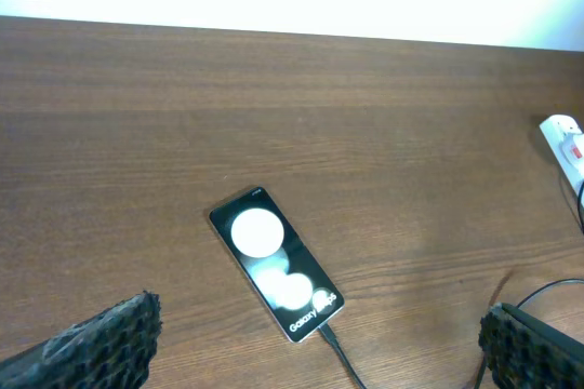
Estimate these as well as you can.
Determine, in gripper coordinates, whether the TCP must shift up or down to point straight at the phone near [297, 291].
down
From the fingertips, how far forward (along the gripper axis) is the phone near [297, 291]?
~21.6 cm
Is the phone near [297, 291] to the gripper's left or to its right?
left
